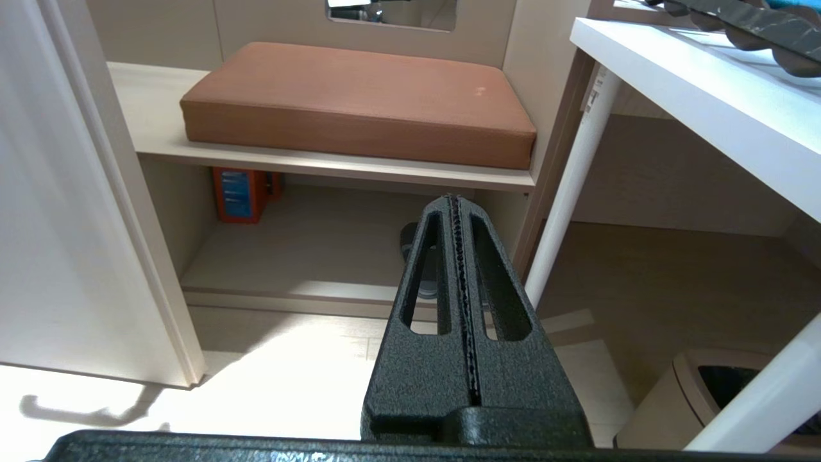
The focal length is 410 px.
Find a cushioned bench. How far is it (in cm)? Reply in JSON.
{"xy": [359, 95], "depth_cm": 83.4}
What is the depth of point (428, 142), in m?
0.805
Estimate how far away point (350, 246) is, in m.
1.156
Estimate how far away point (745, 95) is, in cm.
32.2
